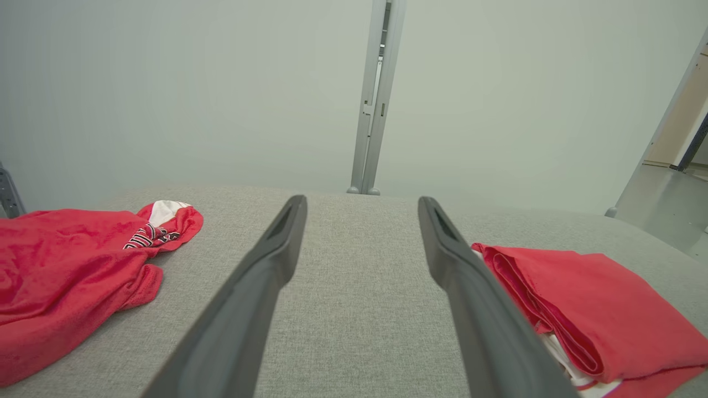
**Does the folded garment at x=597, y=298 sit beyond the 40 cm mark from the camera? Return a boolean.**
False

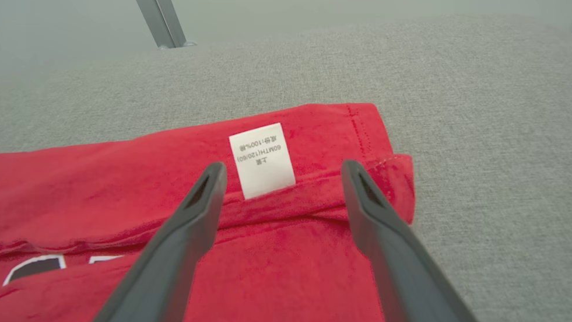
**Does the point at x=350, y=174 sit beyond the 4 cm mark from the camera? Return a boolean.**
True

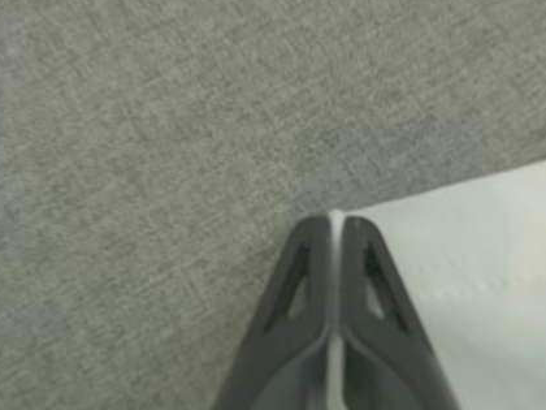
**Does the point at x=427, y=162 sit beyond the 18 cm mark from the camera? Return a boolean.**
False

